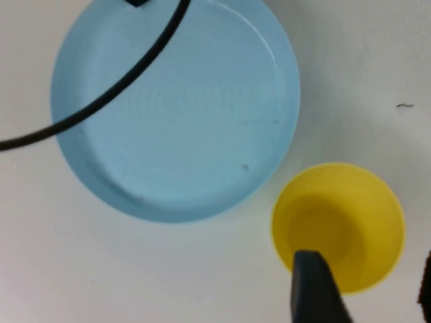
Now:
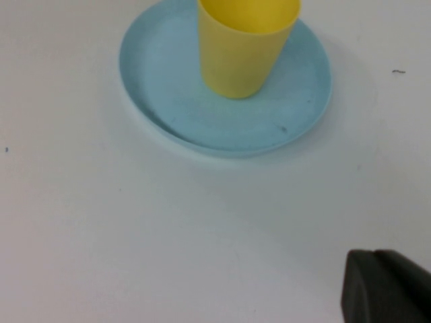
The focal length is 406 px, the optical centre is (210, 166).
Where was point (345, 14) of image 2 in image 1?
[339, 60]
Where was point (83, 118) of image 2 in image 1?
[63, 222]
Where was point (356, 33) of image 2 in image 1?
[349, 86]
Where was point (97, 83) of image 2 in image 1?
[75, 182]
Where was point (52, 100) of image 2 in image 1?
[37, 205]
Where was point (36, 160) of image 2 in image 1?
[27, 269]
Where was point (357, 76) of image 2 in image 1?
[342, 147]
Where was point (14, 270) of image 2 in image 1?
out of view
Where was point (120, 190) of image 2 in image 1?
[97, 298]
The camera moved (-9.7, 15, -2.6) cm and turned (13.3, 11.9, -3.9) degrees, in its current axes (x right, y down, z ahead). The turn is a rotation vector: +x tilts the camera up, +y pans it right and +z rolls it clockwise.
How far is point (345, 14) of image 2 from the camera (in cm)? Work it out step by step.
Match in image 1: (339, 60)
Lens distortion: small
With the camera's turn undone = (339, 60) rotated by (-13.3, -11.9, 3.9) degrees = (251, 165)
Shift in y = 165 - 14 = 151 px
Pixels from centre = 165 - 166 = -1 px
Depth = (focal length * move down - pixels from centre * move ahead) / shift = (406 * 15 - (-1) * (-2.6)) / 151 = (6090 - 2.6) / 151 = 6087.4 / 151 = 40.3 cm
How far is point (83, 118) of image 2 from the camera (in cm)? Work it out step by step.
Match in image 1: (63, 222)
Lens distortion: small
With the camera's turn undone = (63, 222) rotated by (-13.3, -11.9, 3.9) degrees = (-63, 320)
Shift in y = 320 - 118 = 202 px
Pixels from centre = 320 - 166 = 154 px
Depth = (focal length * move down - pixels from centre * move ahead) / shift = (406 * 15 - 154 * (-2.6)) / 202 = (6090 - (-400.4)) / 202 = 6490.4 / 202 = 32.1 cm
